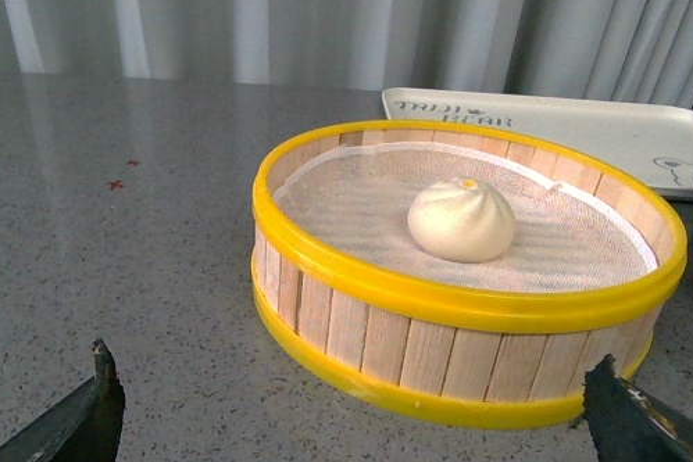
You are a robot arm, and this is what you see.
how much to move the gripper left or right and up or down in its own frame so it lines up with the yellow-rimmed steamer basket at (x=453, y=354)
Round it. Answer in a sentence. The gripper should go 5 cm right and 7 cm down.
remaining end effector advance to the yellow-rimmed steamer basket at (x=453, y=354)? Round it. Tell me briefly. Around 9 cm to go.
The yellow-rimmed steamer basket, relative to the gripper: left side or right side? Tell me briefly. Right, that's it.
